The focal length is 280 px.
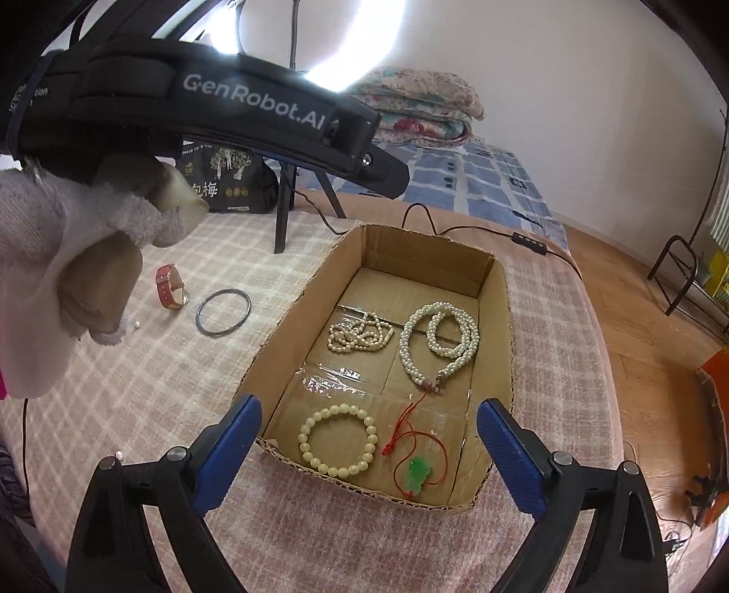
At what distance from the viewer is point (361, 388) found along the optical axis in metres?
0.24

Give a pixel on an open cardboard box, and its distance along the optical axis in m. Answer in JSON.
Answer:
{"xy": [433, 247], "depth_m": 0.306}

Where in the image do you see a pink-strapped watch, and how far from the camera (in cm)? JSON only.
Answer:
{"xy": [170, 288], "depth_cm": 26.9}

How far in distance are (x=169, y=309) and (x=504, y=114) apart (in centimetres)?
157.4

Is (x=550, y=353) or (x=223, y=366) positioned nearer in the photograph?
(x=223, y=366)

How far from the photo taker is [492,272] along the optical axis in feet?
0.95

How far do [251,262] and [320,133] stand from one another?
0.33 meters

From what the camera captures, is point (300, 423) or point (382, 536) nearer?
point (382, 536)

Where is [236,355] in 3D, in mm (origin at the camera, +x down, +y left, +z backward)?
(38, 131, -259)

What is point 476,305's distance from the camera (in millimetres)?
313

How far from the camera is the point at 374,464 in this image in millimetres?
190

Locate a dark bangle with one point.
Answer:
[223, 313]

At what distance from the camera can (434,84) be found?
2.276 ft

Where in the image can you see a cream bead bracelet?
[338, 440]

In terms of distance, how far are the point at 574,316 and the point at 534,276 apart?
90mm

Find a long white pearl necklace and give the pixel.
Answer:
[440, 342]

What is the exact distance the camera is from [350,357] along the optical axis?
0.26 metres

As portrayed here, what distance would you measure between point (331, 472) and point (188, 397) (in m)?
0.15

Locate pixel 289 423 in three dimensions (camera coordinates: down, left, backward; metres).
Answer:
(0.086, 0.063, -0.209)

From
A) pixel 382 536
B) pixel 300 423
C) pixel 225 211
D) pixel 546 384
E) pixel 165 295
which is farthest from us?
pixel 225 211

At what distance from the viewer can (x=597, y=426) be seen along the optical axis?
0.651 feet

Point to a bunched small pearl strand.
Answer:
(360, 335)

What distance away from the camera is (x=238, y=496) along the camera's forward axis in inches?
6.66
